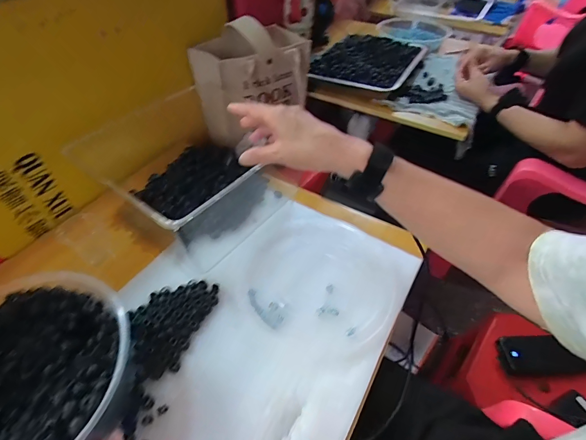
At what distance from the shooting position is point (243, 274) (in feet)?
1.75

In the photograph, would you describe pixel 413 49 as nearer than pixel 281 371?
No

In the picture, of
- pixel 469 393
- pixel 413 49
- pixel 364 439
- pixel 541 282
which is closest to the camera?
pixel 541 282

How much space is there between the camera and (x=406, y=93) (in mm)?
844

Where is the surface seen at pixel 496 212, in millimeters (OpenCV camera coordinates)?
(224, -8, 358)

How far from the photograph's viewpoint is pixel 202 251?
56.4 cm

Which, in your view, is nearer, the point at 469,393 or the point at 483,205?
the point at 483,205

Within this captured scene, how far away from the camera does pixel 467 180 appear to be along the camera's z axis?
0.87 m

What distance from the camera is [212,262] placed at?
0.55 m

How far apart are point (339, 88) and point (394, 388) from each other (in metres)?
0.70

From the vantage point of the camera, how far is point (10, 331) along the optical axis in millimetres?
405

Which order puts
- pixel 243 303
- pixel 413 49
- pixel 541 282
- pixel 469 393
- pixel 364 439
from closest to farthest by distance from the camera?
pixel 541 282
pixel 364 439
pixel 243 303
pixel 469 393
pixel 413 49

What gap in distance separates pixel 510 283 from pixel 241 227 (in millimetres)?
425

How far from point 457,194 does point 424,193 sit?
0.04 meters

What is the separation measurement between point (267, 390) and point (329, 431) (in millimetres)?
89

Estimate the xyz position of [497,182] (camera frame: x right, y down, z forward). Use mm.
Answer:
(533, -96, 847)

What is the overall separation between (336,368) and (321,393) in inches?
1.44

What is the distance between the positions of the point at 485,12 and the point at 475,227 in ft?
4.28

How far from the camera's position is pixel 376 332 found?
0.47 m

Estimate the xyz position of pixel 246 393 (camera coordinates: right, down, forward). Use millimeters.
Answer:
(-59, 222, 417)

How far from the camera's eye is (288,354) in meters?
0.45

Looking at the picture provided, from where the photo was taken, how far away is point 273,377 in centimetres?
42.9

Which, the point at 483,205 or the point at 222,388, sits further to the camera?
the point at 222,388
